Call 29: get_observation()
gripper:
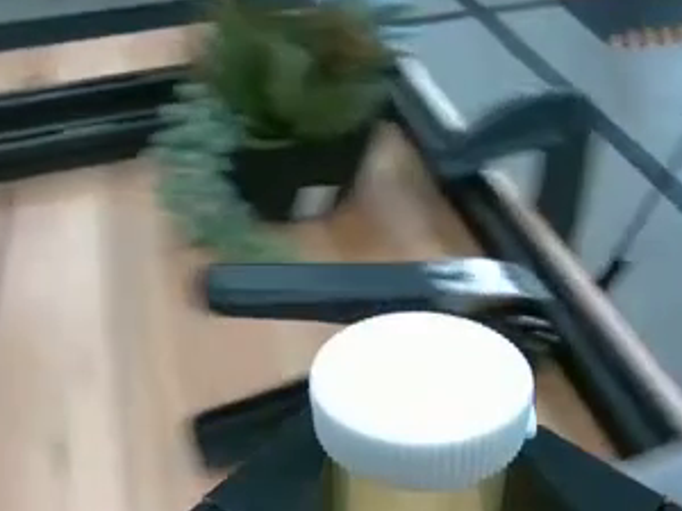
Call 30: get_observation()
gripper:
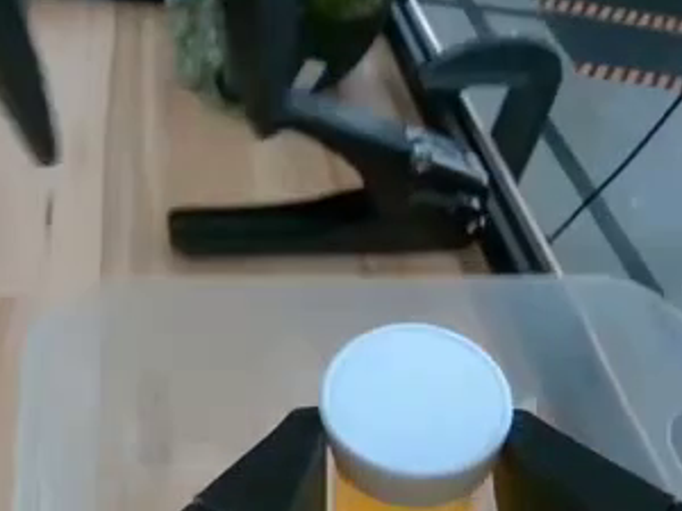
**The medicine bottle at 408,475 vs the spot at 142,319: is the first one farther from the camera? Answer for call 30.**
nope

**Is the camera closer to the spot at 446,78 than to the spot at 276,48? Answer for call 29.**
nope

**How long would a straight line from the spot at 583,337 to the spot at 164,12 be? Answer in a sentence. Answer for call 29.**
A string stretched from the spot at 583,337 to the spot at 164,12 would measure 104.1 inches.

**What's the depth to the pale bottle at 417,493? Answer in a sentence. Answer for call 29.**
The camera is separated from the pale bottle at 417,493 by 3.1 inches.

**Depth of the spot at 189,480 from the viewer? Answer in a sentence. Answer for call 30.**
From where the picture was taken, the spot at 189,480 is about 9.6 inches away.

